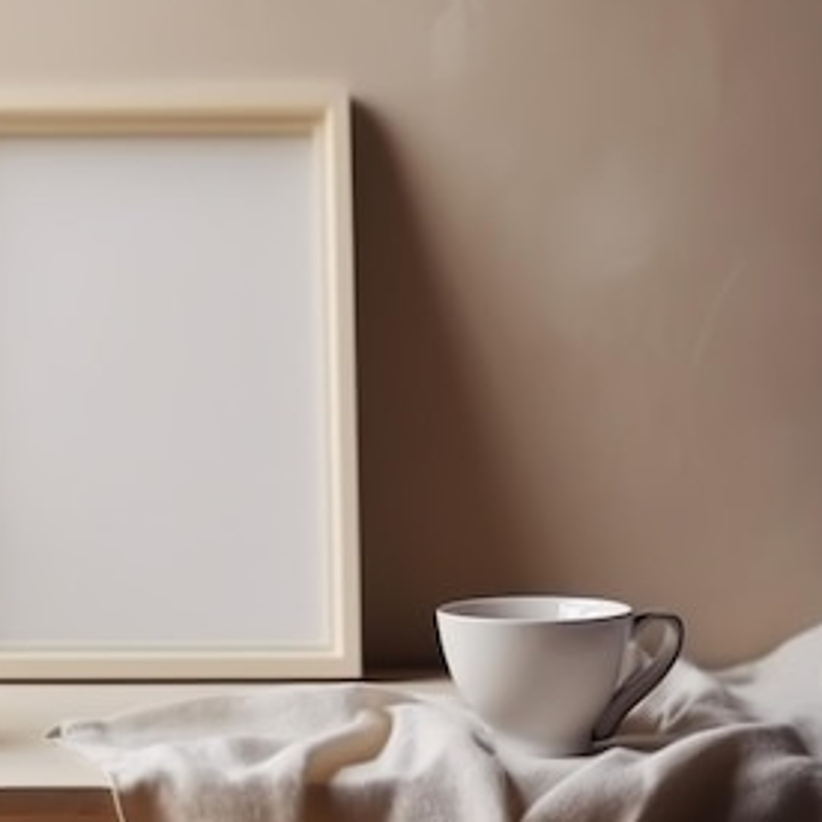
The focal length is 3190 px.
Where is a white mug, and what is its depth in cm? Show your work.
Pixel: (551, 665)
Edge pixels: (443, 656), (668, 671)
Apparent span = sqrt((668 - 443)^2 + (671 - 656)^2) = 225 px
Actual span: about 12.7 cm
Distance from the camera = focal length * actual span / apparent span = 3190 * 12.7 / 225 = 180.1 cm
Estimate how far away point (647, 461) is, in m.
2.094
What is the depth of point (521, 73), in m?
2.105
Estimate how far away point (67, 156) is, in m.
2.088
